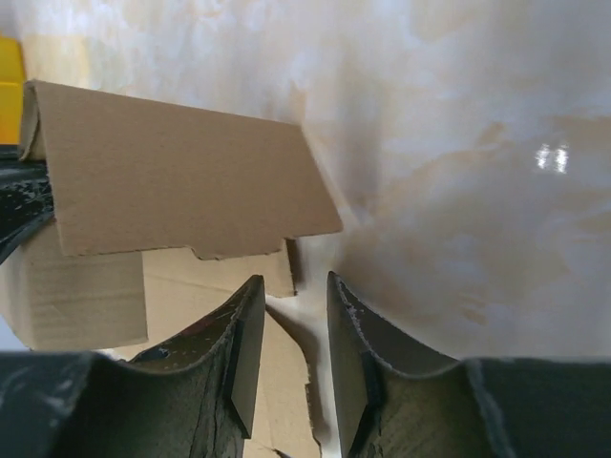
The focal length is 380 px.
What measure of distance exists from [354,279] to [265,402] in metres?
0.105

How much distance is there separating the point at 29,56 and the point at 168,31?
332 millimetres

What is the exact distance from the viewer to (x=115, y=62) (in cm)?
26.2

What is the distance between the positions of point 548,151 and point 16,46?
0.554 m

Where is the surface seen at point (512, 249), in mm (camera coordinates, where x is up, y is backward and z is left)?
(-5, -103, -57)

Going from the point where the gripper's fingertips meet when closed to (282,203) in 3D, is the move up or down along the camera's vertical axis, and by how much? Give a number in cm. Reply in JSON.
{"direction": "up", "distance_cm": 2.9}

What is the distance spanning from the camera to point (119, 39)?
25.0 centimetres

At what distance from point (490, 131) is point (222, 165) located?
0.253 ft

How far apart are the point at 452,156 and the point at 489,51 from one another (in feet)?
0.094

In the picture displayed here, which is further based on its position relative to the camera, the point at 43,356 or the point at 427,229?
the point at 427,229

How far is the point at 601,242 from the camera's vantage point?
8.9 centimetres

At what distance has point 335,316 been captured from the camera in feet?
0.366

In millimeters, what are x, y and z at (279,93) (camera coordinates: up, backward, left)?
(57, -155, 11)

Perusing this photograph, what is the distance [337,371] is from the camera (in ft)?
0.341

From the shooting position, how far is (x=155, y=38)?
0.711 ft

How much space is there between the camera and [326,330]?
16.2 centimetres

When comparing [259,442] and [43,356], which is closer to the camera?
[43,356]

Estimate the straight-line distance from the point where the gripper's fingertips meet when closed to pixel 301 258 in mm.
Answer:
18

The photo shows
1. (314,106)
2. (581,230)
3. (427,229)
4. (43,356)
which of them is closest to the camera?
(43,356)

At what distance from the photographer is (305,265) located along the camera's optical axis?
0.535ft

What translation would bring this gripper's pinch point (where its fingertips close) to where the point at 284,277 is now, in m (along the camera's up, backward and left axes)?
(-0.001, -0.024, 0.006)

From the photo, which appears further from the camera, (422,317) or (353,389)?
(422,317)

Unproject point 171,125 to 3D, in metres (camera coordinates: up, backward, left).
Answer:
(0.031, -0.109, 0.039)

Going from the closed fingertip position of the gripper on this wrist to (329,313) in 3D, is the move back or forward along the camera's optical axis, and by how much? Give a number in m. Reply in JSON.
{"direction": "back", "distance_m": 0.023}

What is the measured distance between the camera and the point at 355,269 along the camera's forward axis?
0.472ft

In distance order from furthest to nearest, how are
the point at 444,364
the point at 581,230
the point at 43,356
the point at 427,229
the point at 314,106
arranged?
the point at 314,106 > the point at 427,229 > the point at 581,230 > the point at 444,364 > the point at 43,356

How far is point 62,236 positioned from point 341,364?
0.233ft
